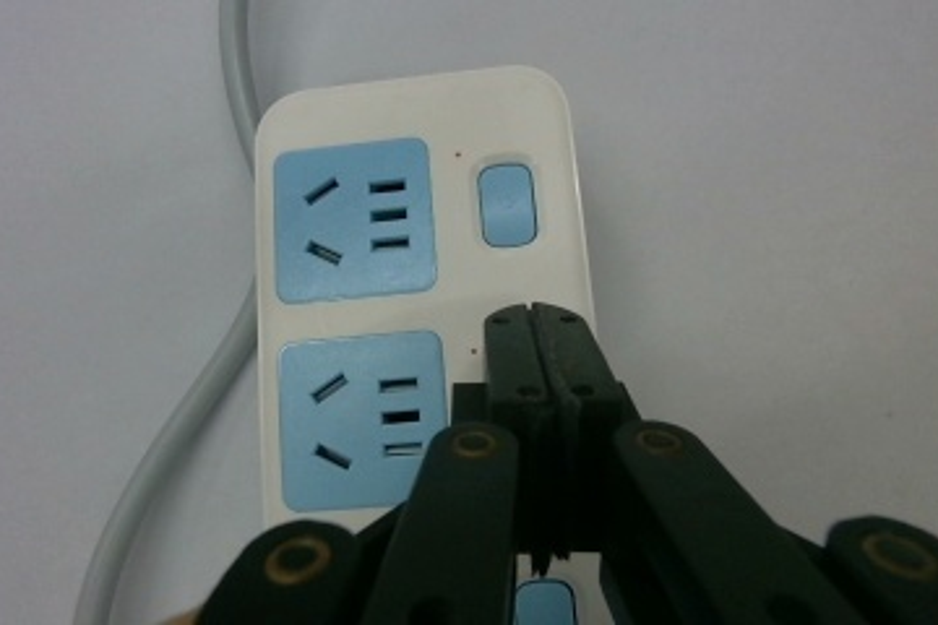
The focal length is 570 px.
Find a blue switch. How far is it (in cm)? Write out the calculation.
Location: (509, 204)
Endpoints: (503, 164), (511, 247)
Span in pixels = √((511 - 503)² + (247 - 164)²) = 83 px
Real span ≈ 1.8 cm
Distance from the camera = focal length × real span / span in pixels = 570 × 1.8 / 83 = 12.4 cm
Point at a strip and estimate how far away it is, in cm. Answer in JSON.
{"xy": [363, 300], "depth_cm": 11.7}
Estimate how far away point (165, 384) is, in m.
0.15
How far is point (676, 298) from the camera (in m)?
0.14
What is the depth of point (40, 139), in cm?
16.2
